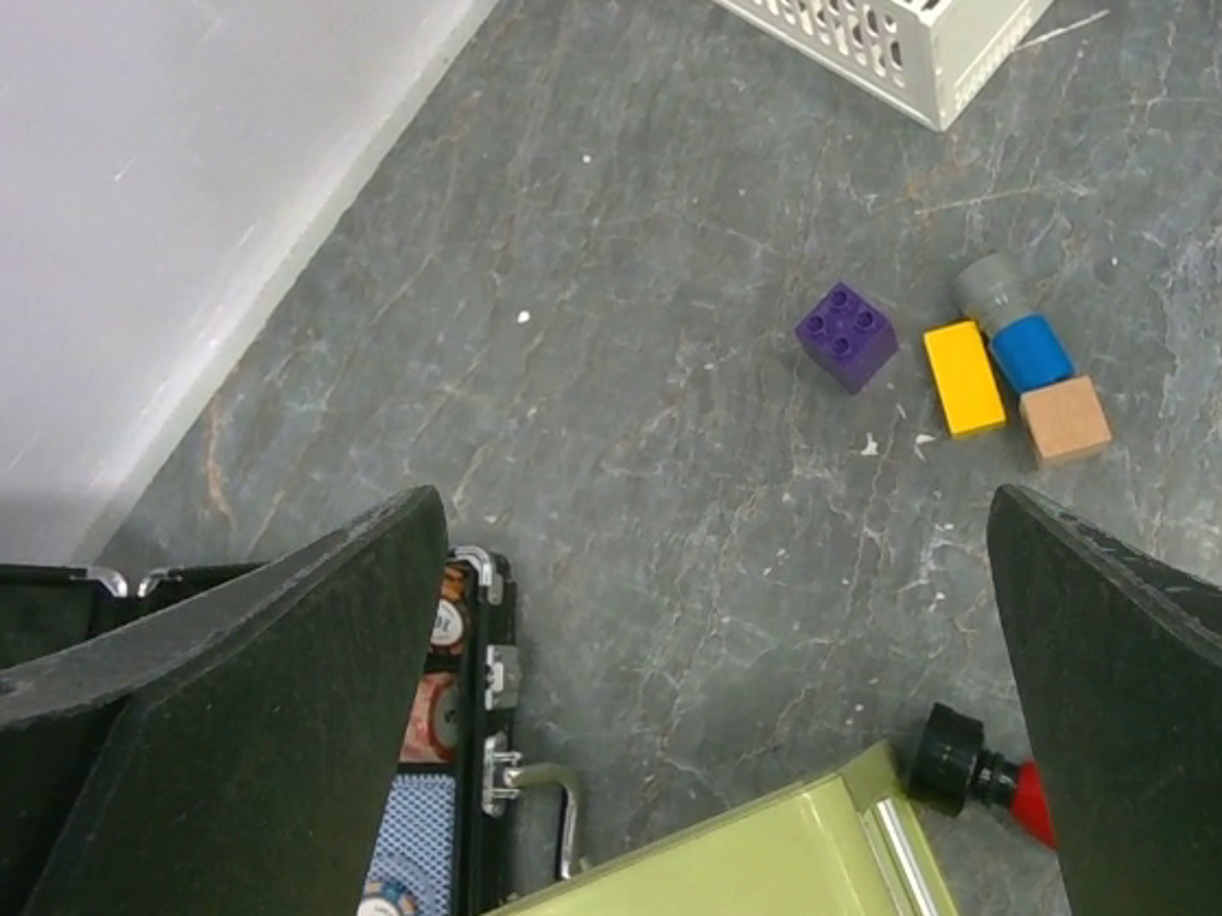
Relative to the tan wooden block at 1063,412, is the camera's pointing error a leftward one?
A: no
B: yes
B

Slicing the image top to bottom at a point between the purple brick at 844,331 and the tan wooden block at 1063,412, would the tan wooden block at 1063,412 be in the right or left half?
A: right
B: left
A

